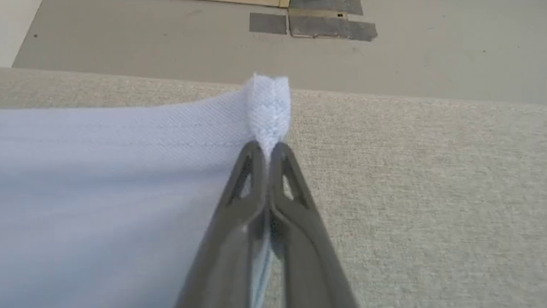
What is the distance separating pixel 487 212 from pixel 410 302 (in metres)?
0.06

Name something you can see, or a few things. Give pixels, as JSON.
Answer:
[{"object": "hem", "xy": [269, 104]}]

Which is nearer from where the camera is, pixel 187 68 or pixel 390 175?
pixel 390 175

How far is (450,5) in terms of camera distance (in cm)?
76.8

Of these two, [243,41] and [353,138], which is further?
[243,41]

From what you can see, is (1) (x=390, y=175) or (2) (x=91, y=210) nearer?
(2) (x=91, y=210)

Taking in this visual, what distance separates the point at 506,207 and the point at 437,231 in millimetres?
41

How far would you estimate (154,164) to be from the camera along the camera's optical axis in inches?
6.40

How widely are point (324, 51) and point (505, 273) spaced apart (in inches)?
22.39

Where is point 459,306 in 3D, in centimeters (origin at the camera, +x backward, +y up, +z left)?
(-15.3, -6.1, -7.4)

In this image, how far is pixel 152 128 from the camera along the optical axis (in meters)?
0.17

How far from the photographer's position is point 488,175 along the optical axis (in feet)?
0.61

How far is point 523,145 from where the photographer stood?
0.664 feet

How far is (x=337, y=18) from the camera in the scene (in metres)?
0.71

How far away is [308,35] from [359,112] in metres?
0.53

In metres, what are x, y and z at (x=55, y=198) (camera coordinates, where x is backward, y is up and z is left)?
(-0.155, -0.020, 0.096)

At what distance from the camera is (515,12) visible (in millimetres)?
783

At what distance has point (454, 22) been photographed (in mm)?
747
